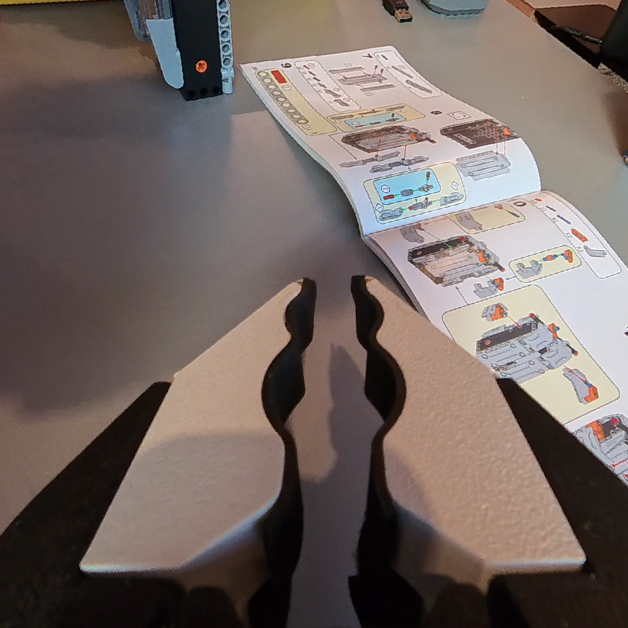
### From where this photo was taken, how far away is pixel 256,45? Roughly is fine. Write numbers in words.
thirty-seven centimetres

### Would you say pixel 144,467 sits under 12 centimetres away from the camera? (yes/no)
yes

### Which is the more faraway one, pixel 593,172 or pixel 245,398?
pixel 593,172

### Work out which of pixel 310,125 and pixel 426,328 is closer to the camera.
pixel 426,328

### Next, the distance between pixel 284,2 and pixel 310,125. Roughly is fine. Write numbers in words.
eighteen centimetres

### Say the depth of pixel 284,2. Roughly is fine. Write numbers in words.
forty-two centimetres

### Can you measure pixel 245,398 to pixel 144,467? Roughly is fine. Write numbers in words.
two centimetres

